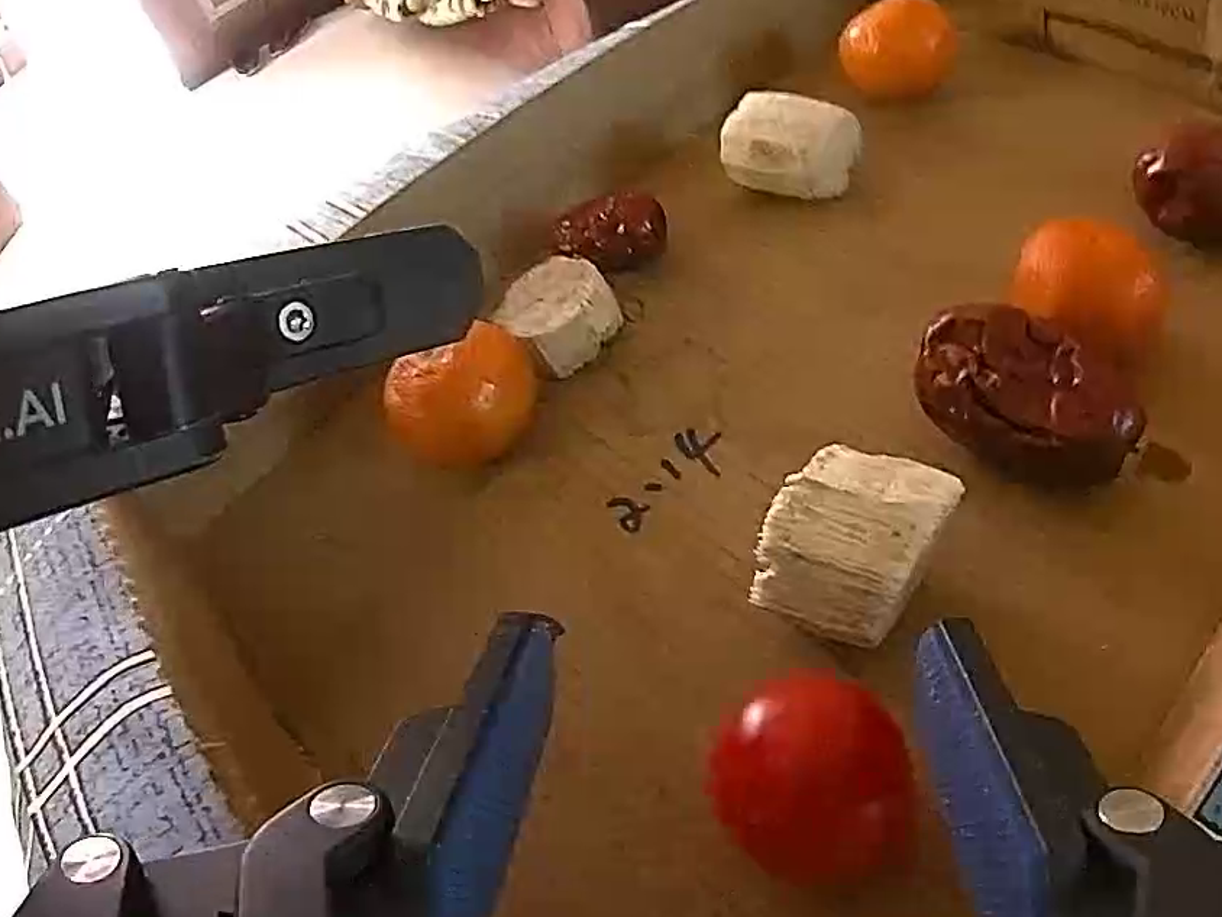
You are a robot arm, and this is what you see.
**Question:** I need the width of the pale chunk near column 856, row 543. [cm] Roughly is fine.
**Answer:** 3 cm

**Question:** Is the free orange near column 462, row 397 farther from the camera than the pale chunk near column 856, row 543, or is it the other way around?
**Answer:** The free orange

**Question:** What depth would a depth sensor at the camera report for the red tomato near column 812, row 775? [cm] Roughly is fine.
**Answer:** 11 cm

